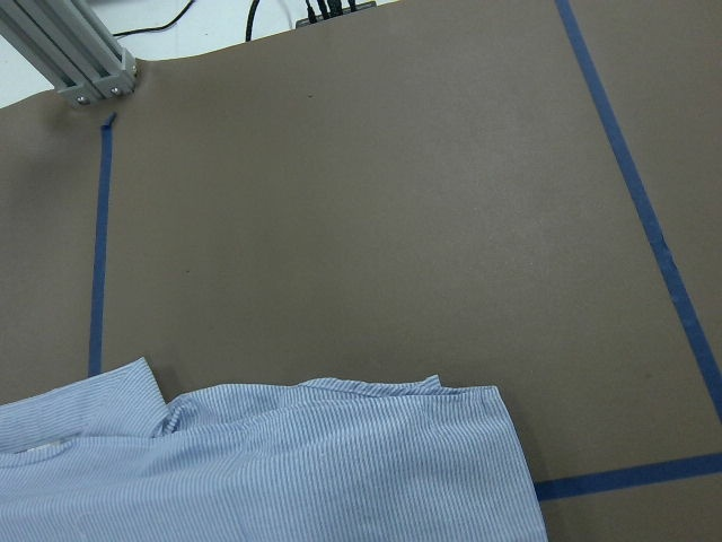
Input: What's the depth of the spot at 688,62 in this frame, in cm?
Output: 38.0 centimetres
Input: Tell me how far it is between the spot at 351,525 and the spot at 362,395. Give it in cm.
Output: 7.5 centimetres
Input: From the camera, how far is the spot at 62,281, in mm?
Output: 410 millimetres
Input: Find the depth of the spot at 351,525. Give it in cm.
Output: 30.6 centimetres
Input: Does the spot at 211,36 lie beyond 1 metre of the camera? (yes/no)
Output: no
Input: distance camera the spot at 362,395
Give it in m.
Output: 0.332 metres
